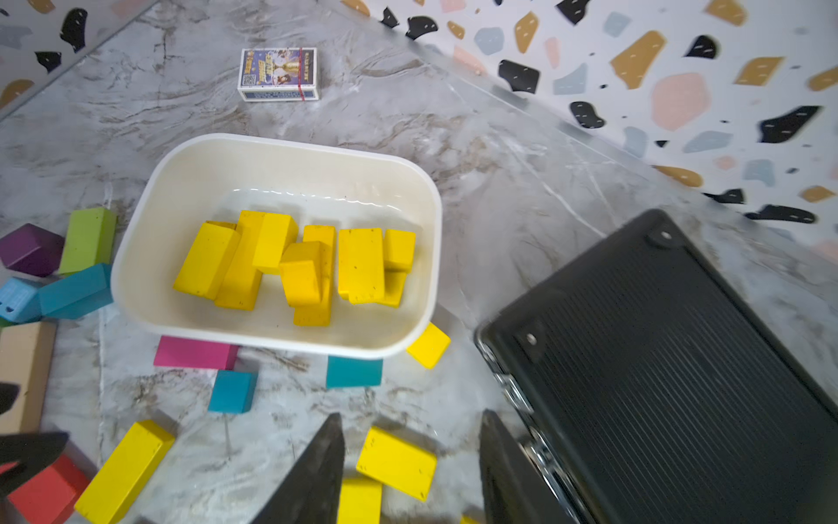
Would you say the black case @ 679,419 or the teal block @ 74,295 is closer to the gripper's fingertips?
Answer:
the black case
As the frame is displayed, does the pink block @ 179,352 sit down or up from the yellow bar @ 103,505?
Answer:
up
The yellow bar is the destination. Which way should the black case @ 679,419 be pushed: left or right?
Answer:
left
